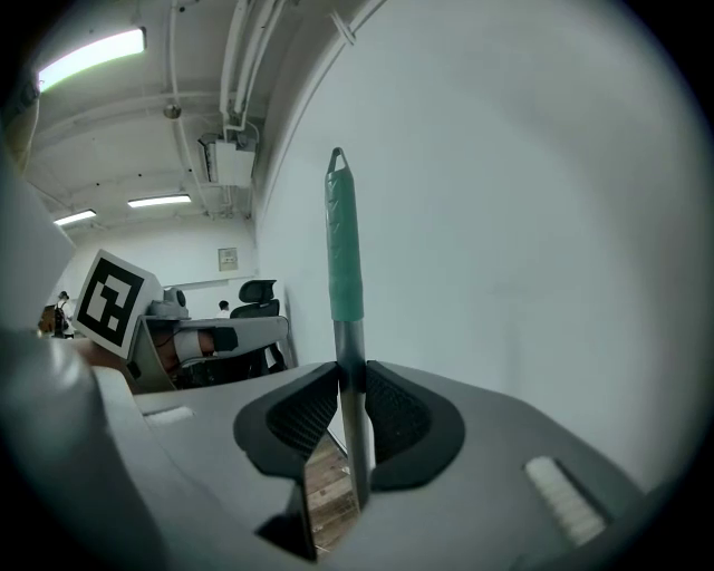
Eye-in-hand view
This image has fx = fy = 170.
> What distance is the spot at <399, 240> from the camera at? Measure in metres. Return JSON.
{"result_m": 0.358}
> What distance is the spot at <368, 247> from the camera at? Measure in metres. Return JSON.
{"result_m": 0.445}
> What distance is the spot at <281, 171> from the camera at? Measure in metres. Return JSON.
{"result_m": 1.175}
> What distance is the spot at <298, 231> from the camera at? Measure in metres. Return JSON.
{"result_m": 0.919}
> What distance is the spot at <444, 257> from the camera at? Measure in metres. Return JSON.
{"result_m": 0.281}
